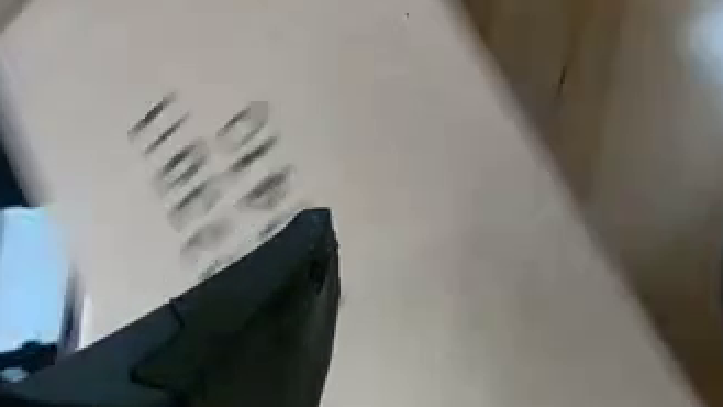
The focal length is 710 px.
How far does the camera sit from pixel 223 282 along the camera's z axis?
0.082m

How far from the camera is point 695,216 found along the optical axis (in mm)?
217

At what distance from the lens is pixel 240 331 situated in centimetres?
7.2

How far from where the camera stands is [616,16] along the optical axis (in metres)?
0.233

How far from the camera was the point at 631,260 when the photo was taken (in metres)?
0.231

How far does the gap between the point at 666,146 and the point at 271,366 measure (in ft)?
0.604

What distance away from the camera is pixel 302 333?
0.088 m

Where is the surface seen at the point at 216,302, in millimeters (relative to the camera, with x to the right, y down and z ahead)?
(-14, 10, 77)

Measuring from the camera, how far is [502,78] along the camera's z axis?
0.866ft

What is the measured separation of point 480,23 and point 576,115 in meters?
0.056

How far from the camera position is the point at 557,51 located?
24.8 centimetres

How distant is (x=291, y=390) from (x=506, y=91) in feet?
0.648

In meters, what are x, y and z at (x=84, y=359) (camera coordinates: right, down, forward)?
(-0.024, 0.013, 0.068)

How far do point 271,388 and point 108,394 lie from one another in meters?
0.023

